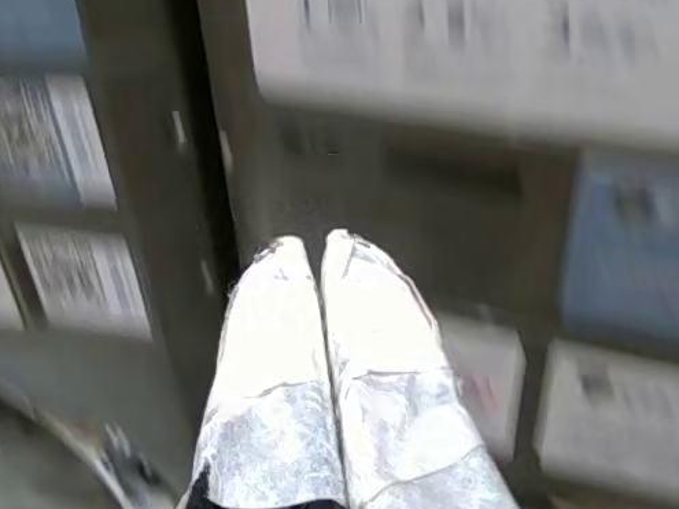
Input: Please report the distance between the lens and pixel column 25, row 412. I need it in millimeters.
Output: Maybe 853mm.
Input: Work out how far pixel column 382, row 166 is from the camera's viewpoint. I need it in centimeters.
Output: It's roughly 51.1cm from the lens.
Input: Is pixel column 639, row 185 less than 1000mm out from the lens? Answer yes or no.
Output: Yes.
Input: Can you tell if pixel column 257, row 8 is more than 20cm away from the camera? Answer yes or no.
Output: Yes.
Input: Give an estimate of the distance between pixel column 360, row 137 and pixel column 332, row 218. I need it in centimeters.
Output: I get 6.0cm.
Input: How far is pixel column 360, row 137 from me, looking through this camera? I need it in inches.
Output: Estimated at 19.8in.
